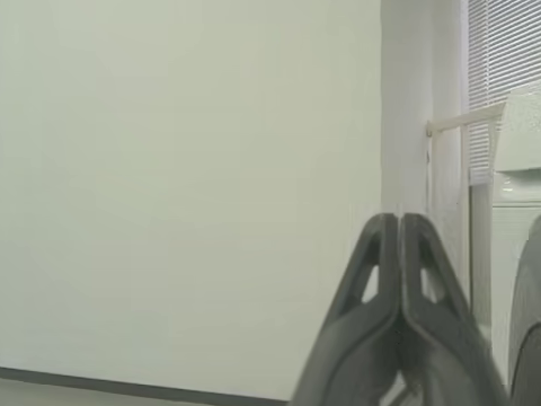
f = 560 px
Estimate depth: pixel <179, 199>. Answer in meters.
2.261 m.
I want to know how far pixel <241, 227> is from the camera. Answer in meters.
2.141 m.
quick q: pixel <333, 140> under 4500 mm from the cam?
Yep.
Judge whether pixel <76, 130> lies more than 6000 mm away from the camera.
Nope.
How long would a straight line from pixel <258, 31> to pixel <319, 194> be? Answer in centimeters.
67.2 cm.
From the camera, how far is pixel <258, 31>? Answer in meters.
2.133 m.
